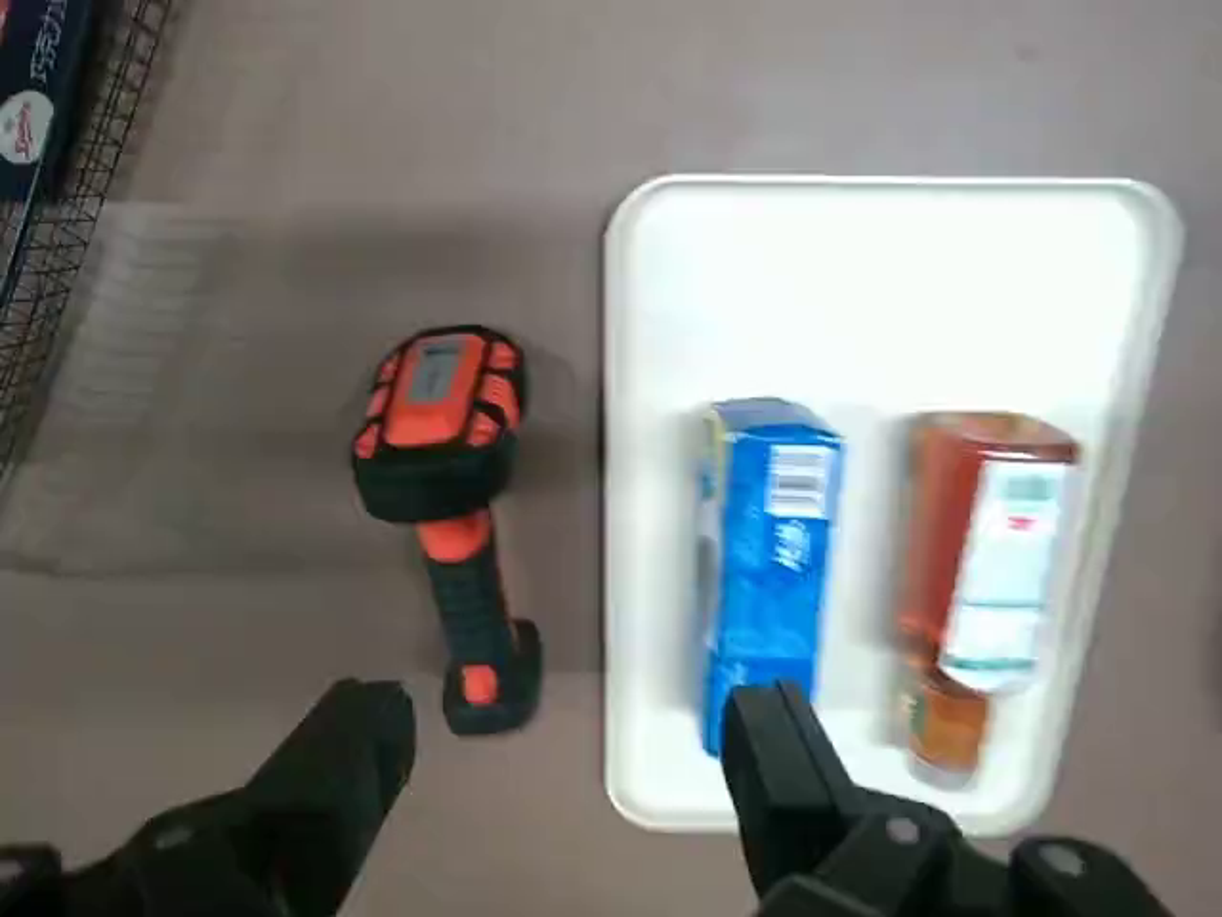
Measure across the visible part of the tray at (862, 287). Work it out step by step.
True size ≈ 27.8 cm
Edge pixels: (601, 503), (1119, 508)
Size in pixels = √((1119 − 601)² + (508 − 503)²) = 518 px
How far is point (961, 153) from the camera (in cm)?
33.9
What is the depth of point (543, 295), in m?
0.365
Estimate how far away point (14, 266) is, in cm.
35.1
